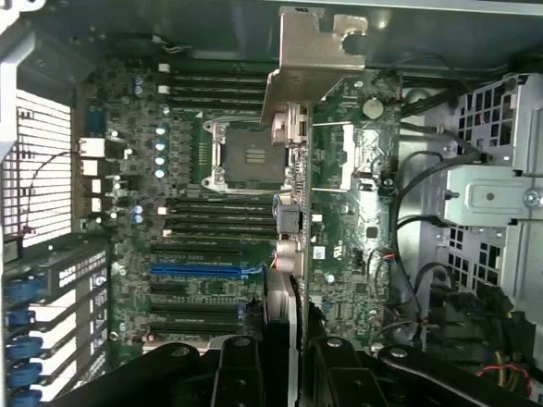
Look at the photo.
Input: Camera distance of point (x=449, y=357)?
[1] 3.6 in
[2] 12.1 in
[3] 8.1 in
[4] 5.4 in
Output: [2] 12.1 in
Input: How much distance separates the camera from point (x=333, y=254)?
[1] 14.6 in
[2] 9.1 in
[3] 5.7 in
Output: [1] 14.6 in
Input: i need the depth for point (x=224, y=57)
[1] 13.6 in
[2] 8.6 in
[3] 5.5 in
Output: [1] 13.6 in
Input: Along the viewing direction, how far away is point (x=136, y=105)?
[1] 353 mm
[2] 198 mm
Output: [1] 353 mm
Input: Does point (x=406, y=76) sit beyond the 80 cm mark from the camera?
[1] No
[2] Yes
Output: [1] No
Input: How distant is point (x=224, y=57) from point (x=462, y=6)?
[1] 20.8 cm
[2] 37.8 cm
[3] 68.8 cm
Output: [1] 20.8 cm
